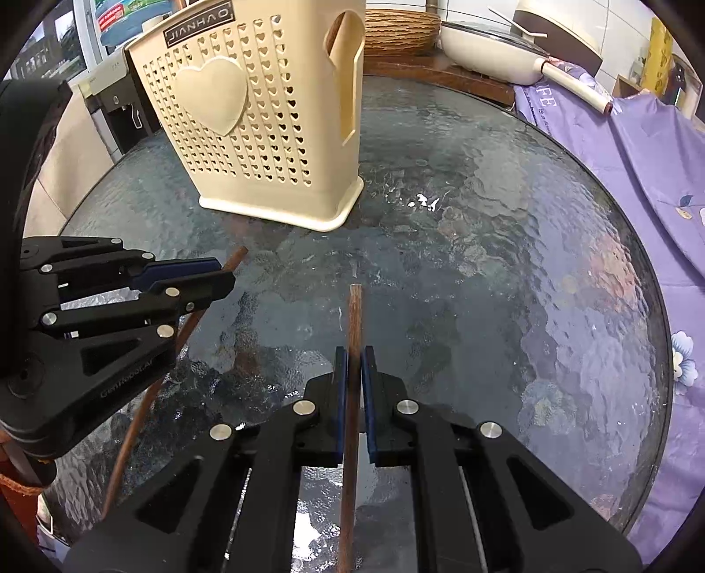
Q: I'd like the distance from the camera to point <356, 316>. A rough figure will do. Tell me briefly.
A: The camera sees point <356, 316> at a depth of 13 cm.
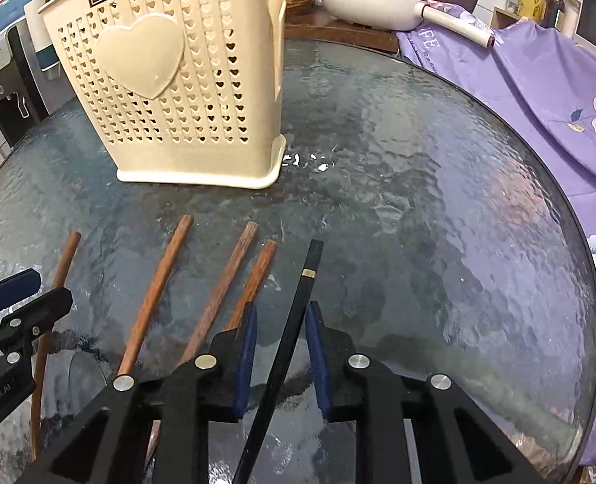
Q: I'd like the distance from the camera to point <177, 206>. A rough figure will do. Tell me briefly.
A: The camera sees point <177, 206> at a depth of 17 cm.
